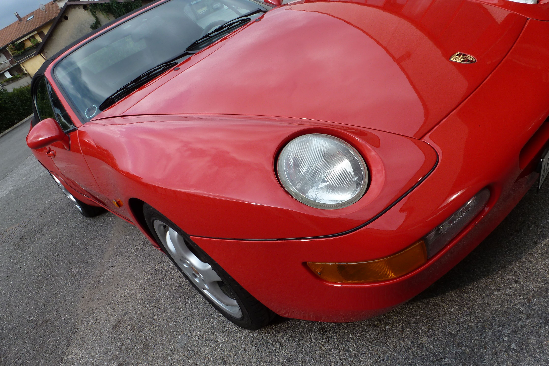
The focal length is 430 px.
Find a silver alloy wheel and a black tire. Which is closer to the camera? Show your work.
Silver alloy wheel: pixel (196, 269), depth ~ 146.5 cm
Black tire: pixel (237, 291), depth ~ 127.6 cm
Depths: 127.6 < 146.5
Answer: black tire
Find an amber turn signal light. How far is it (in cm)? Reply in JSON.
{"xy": [374, 266], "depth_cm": 102.5}
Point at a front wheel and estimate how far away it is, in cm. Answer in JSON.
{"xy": [207, 274], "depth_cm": 141.6}
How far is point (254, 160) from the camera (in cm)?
110.9
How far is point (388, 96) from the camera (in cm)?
115.4
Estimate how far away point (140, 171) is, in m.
1.296
